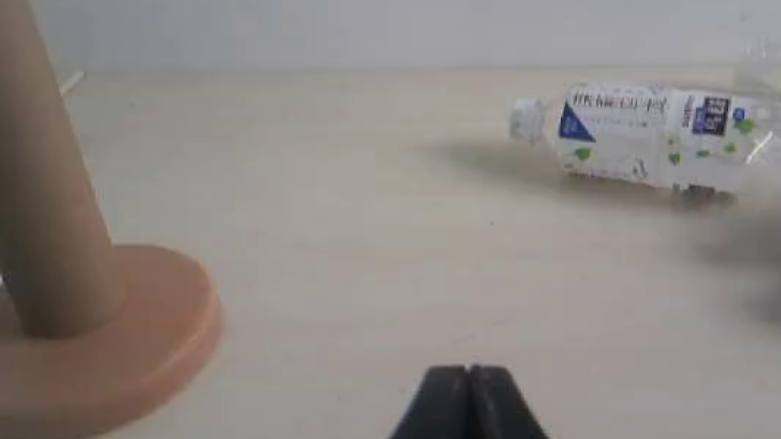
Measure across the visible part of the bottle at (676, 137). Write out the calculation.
Actual span ≈ 6.3 cm
Edge pixels: (672, 186), (680, 90)
Span in pixels = √((680 − 672)² + (186 − 90)²) = 96 px
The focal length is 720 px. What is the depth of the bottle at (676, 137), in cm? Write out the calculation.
Distance = focal length × actual span ÷ span in pixels = 720 × 6.3 ÷ 96 = 47.2 cm
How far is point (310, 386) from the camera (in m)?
0.362
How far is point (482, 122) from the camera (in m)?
0.596
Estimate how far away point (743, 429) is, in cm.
33.4
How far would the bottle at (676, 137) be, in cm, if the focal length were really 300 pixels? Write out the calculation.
Distance = focal length × actual span ÷ span in pixels = 300 × 6.3 ÷ 96 = 19.7 cm
